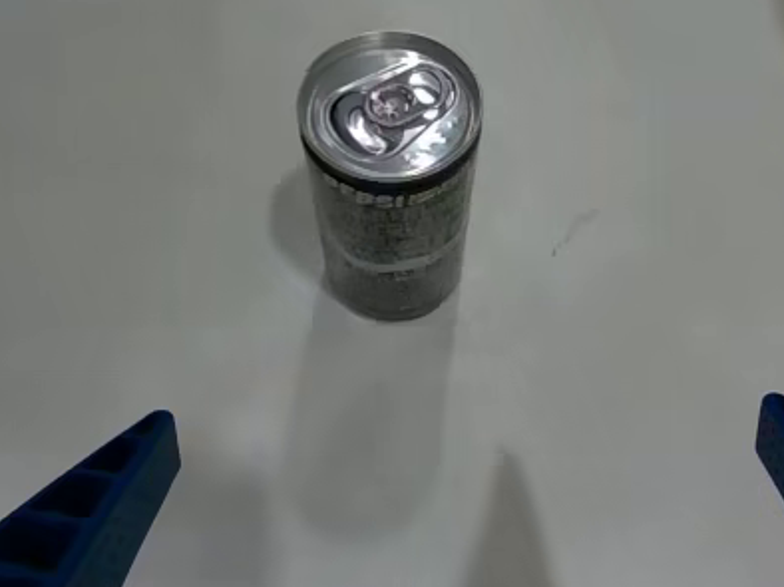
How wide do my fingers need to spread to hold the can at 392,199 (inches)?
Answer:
~1.9in.
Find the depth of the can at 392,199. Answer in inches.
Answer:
~8.3in.
